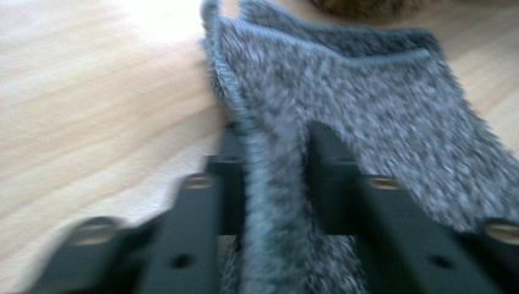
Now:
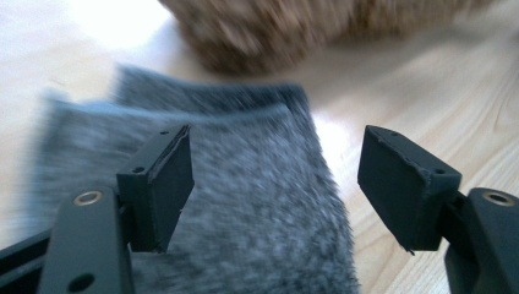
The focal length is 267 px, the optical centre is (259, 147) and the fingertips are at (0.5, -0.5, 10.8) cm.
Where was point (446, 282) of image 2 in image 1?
out of view
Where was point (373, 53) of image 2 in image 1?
[499, 8]
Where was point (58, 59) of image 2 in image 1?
out of view
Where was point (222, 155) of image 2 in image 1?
[367, 98]
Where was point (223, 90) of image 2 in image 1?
[347, 32]
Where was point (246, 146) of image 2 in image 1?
[389, 91]
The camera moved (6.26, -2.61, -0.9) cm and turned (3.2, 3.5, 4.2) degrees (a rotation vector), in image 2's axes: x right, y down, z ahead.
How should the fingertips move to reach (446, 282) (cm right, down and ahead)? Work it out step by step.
Same point in image 1: out of view, so can't triangulate
Estimated depth ≈ 13.6 cm
Right of the camera = (x - centre x) × depth / focal length = (446 - 259) × 13.6 / 267 = 9.5 cm
Down from the camera = (y - centre y) × depth / focal length = (282 - 147) × 13.6 / 267 = 6.9 cm
Offset = (right, down, depth) - fingertips = (9.5, 6.9, 13.6) - (0.5, -0.5, 10.8) = (9.0, 7.4, 2.8) cm
Between the fingers? no
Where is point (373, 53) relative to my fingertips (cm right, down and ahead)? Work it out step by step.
Same point in image 1: (499, 8)
Lens distortion: small
Corrected for the turn = (499, 8) rotated by (-3.2, -3.5, -4.2) degrees = (456, 17)
Shift in x = 456 - 373 = 83 px
Pixels from centre = 456 - 259 = 197 px
Depth = (focal length × move right - pixels from centre × move ahead) / shift = (267 × 6.26 - 197 × (-0.9)) / 83 = (1671.42 - (-177.3)) / 83 = 1848.72 / 83 = 22.3 cm
Right of the camera = (x - centre x) × depth / focal length = (373 - 259) × 22.3 / 267 = 9.5 cm
Down from the camera = (y - centre y) × depth / focal length = (53 - 147) × 22.3 / 267 = -7.9 cm
Offset = (right, down, depth) - fingertips = (9.5, -7.9, 22.3) - (0.5, -0.5, 10.8) = (9.0, -7.4, 11.5) cm
Between the fingers? no
